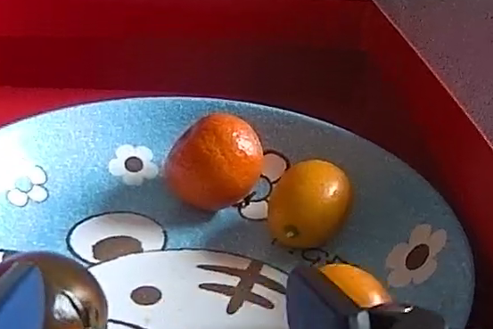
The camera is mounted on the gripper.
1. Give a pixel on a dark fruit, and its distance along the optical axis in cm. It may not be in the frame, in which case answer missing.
(70, 313), 18.4 centimetres
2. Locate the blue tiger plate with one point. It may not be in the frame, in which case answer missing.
(440, 282)
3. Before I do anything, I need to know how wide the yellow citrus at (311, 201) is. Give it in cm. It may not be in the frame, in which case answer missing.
3.1 centimetres
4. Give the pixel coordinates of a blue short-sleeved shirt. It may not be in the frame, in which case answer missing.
missing
